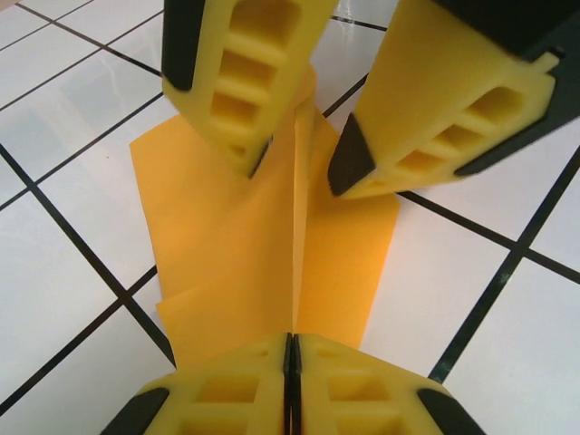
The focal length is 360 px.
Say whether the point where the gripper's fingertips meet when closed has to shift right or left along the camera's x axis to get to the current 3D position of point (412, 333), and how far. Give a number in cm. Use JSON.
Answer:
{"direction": "right", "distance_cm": 3.6}

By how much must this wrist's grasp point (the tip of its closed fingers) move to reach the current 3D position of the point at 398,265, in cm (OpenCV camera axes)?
(3.6, -1.8, 2.9)

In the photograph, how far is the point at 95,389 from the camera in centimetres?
11.7

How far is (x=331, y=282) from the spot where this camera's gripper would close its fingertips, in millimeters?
35

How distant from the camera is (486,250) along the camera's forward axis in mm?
120

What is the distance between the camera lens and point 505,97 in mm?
78

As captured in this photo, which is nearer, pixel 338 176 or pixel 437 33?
pixel 437 33

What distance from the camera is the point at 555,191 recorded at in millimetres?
128

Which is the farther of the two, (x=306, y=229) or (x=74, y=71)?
(x=74, y=71)

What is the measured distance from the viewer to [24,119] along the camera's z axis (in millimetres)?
229

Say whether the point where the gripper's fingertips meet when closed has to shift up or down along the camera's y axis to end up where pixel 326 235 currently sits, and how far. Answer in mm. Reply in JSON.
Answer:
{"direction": "up", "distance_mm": 28}

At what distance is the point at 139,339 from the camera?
0.408 feet

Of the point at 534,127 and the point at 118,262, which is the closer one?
the point at 534,127

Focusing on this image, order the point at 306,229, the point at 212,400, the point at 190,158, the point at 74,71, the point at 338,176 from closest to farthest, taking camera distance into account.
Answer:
1. the point at 212,400
2. the point at 338,176
3. the point at 306,229
4. the point at 190,158
5. the point at 74,71

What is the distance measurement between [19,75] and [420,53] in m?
0.30

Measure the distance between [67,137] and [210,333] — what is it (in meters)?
0.16

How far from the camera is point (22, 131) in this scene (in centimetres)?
22.0

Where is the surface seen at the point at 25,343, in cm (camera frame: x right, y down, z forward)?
(-9.7, 4.6, 13.2)

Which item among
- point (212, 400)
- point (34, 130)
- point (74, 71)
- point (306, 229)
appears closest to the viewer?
point (212, 400)

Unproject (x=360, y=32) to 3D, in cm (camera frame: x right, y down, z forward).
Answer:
(4.3, -11.3, 21.4)

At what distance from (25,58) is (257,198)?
267 millimetres

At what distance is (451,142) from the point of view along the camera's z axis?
0.295ft

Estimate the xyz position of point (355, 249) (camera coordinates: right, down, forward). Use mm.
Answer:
(24, 11, 128)

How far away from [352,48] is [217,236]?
13.9 cm

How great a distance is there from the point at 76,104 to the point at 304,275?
7.76 inches

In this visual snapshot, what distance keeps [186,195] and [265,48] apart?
4.19 inches

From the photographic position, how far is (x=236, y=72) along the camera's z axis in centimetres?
7.2
